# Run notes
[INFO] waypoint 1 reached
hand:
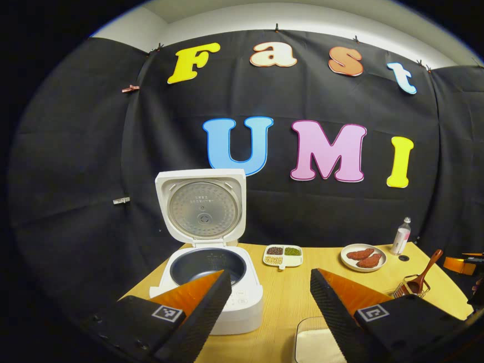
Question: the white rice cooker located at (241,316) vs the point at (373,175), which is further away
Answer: the point at (373,175)

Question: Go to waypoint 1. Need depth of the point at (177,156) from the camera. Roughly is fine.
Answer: approximately 83 centimetres

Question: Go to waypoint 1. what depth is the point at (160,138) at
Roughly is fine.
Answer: approximately 83 centimetres

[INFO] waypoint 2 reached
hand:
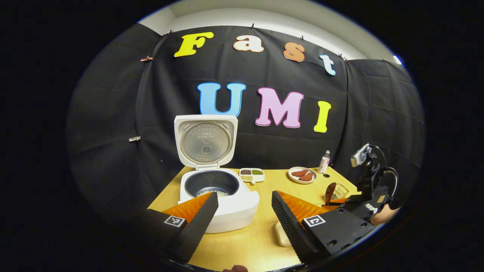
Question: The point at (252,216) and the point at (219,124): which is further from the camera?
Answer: the point at (219,124)

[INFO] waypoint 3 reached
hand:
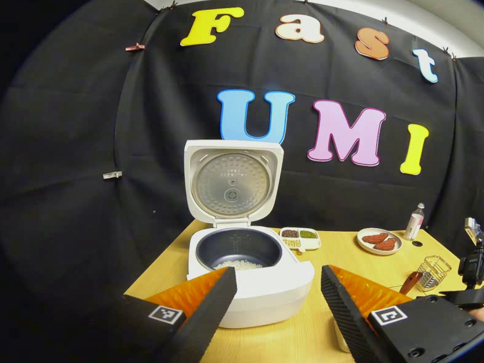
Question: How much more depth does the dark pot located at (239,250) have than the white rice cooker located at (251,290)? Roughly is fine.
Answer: approximately 27 centimetres

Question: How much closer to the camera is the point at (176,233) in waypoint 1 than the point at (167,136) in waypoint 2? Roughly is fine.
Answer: 28 centimetres

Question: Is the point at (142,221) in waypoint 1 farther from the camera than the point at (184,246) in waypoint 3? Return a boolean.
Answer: true

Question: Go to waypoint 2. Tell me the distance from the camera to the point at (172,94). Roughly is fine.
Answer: approximately 69 centimetres

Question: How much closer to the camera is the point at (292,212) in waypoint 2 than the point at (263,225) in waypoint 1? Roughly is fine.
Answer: 73 centimetres

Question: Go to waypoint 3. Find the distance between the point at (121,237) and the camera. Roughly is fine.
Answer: approximately 86 centimetres

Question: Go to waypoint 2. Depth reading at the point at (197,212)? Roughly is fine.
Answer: approximately 9 centimetres

